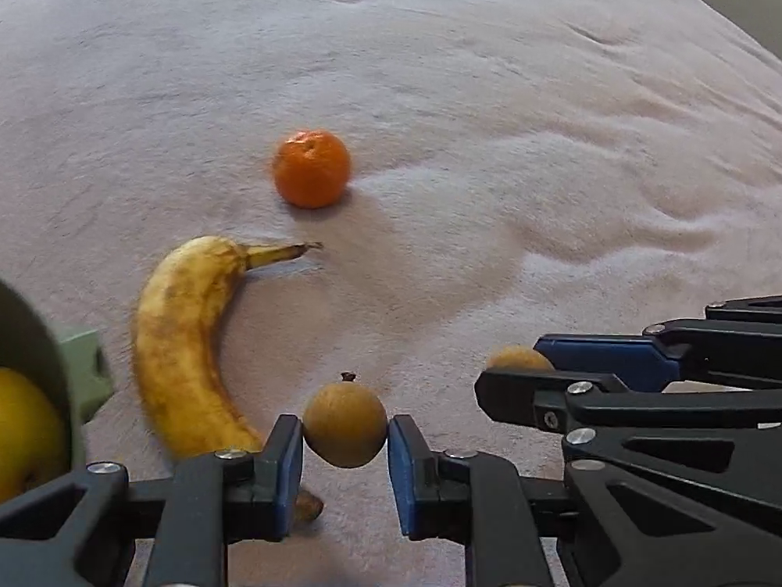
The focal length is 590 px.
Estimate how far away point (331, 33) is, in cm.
47.5
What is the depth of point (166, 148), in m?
0.363
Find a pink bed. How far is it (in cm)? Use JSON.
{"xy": [505, 43], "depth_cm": 50.2}
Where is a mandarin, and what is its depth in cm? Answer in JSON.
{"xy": [312, 168], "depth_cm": 32.8}
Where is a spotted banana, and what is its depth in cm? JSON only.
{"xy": [181, 348], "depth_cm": 24.4}
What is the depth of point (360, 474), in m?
0.252
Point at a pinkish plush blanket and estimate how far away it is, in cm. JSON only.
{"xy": [269, 28], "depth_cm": 47.1}
